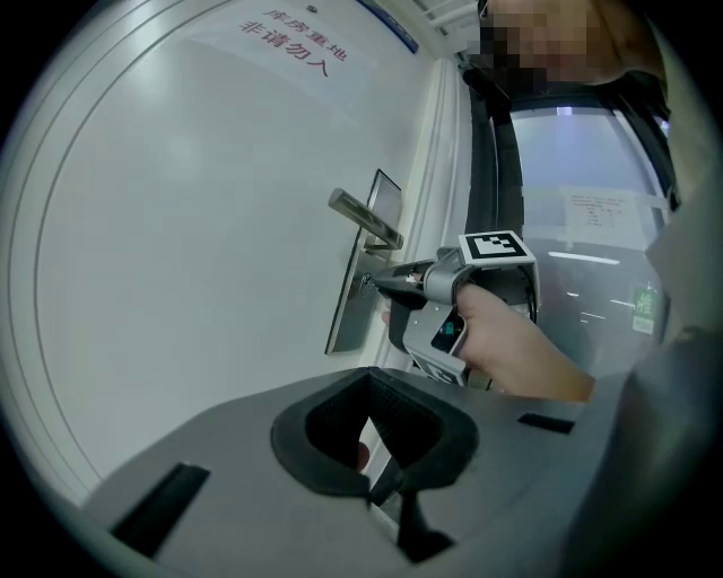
<question>How much more distant than the lock at (351, 316) is point (517, 226)? Reply in plain English.</question>
<answer>213 mm, approximately.</answer>
<question>When you look at this photo, can you tell me which of the two, point (501, 323) or point (295, 248), is positioned farther away from the camera that took it? Reply in plain English.</question>
<answer>That would be point (295, 248).</answer>
<question>Depth of point (321, 352) from the viewer? Reply in plain English.</question>
<answer>It's about 260 mm away.</answer>
<question>Calculate the distance from point (501, 323) to the lock at (351, 316). Reply in plain English.</question>
<answer>roughly 212 mm</answer>
<question>Does point (289, 272) lie beyond 500 mm of the camera?</question>
<answer>nope</answer>
<question>What distance is point (297, 152) from the camera at? Reply in plain English.</question>
<answer>Looks like 187 mm.</answer>
<question>Are the camera and point (398, 224) separated by more than 150 mm?</question>
<answer>yep</answer>
<question>What is the Euclidean distance between point (289, 272) and point (398, 224)? Reply in plain English.</question>
<answer>I get 223 mm.</answer>
